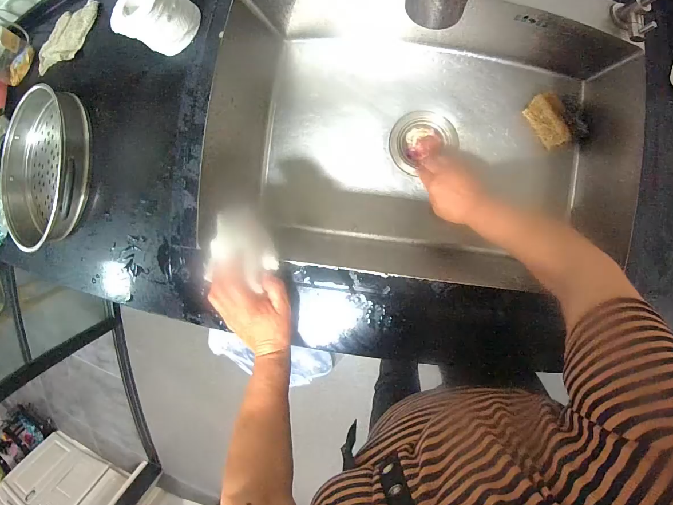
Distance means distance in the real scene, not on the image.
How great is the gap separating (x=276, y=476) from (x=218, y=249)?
0.263 m

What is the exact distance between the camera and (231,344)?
1.775 ft

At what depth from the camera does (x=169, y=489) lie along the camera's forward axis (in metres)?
1.425

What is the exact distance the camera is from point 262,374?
381 millimetres

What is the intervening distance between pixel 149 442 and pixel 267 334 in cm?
171.6

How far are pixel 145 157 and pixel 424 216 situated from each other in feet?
1.613

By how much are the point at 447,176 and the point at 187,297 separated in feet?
1.325

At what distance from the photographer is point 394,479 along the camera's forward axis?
9.20 inches

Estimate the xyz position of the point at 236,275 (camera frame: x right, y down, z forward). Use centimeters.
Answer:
(-11.5, 2.5, 39.0)

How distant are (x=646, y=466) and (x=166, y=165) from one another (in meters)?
0.552

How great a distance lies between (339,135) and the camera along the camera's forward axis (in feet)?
1.990

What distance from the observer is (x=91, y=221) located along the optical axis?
19.19 inches

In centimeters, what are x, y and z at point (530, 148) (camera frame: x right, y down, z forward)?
(30.8, -17.4, 49.4)

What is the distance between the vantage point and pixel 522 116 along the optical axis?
1.574 ft

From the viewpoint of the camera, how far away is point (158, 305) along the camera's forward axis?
479mm

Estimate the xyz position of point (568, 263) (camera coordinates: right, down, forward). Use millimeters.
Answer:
(223, 10, 289)

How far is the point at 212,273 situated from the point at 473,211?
0.338 meters

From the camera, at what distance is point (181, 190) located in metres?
0.430
